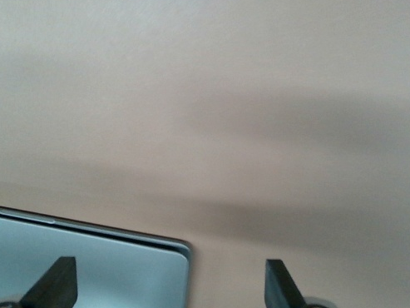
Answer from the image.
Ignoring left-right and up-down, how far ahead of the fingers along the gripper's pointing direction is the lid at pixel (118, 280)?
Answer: 0.12 meters
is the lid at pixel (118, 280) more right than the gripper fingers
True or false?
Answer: false
